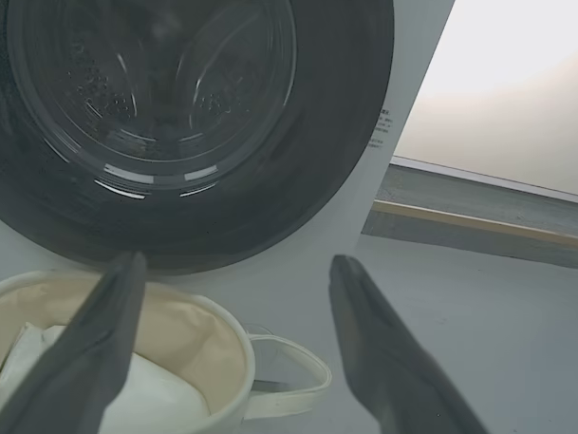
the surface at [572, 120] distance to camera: 1.76 metres
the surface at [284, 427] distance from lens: 0.71 metres
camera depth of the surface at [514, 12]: 1.52 metres
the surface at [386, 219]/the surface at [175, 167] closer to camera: the surface at [175, 167]
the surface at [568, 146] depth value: 1.82 metres
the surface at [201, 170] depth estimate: 0.57 metres
